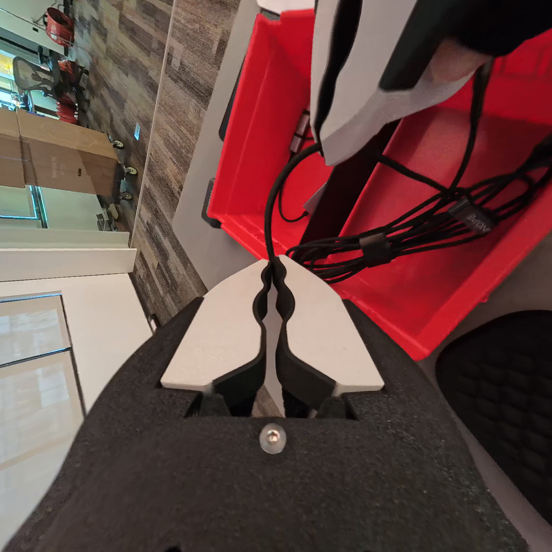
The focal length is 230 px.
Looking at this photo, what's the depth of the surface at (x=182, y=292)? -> around 222.1cm
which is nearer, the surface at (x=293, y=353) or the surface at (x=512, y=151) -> the surface at (x=293, y=353)
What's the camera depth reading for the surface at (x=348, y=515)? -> around 4.0cm
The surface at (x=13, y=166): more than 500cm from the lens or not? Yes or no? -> no
